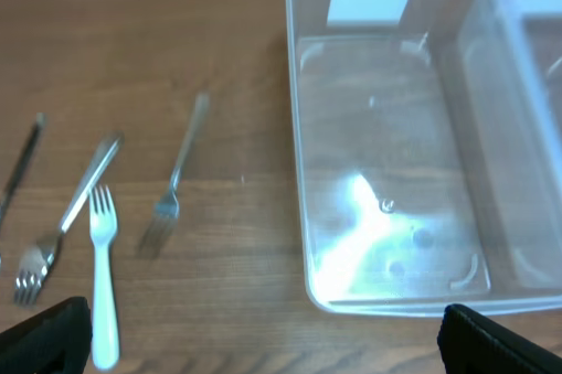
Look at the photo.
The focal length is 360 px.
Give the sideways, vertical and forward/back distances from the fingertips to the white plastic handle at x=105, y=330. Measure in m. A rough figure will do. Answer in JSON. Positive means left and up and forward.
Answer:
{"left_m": 0.14, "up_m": -0.17, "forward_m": 0.15}
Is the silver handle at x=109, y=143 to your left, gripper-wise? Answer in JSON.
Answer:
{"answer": true}
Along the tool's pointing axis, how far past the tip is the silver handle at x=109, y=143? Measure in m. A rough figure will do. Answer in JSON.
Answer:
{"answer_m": 0.28}
